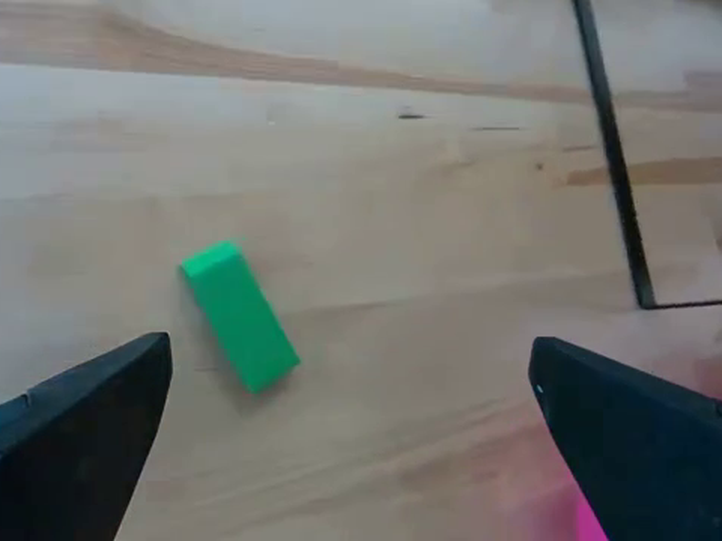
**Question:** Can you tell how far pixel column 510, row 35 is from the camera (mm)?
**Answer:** about 243 mm

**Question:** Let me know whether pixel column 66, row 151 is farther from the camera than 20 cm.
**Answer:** no

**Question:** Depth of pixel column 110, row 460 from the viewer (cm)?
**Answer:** about 7.7 cm

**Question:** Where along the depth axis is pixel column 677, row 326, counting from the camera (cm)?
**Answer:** about 26.8 cm

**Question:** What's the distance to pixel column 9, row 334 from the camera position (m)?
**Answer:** about 0.130 m

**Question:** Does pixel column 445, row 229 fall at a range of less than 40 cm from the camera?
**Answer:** yes

